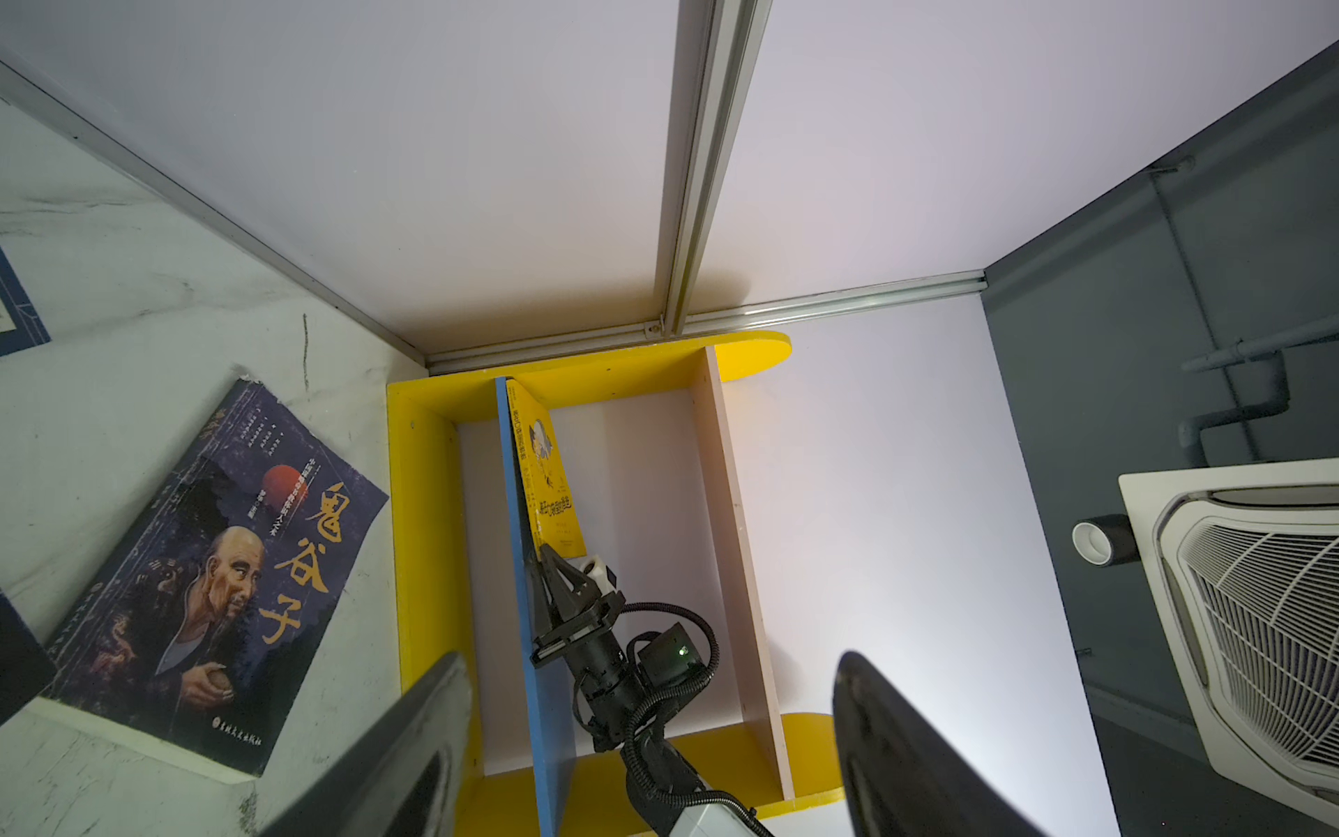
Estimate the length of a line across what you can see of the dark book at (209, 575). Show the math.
Real size ≈ 14.9 cm
Edge pixels: (124, 536), (325, 628)
Apparent size = √((325 − 124)² + (628 − 536)²) = 221 px
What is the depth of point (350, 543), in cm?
41.3
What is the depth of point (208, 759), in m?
0.27
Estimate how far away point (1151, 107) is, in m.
0.46
